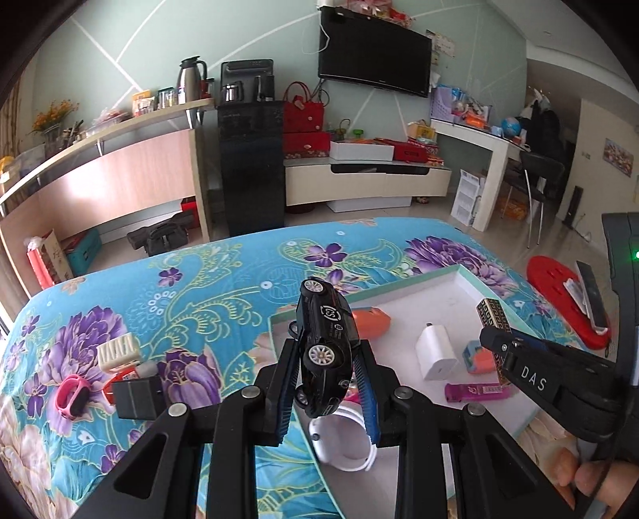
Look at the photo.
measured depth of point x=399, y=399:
73 mm
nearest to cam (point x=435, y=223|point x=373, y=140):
point x=435, y=223
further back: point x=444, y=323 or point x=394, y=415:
point x=444, y=323
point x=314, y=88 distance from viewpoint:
1199 mm
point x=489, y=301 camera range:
182 mm
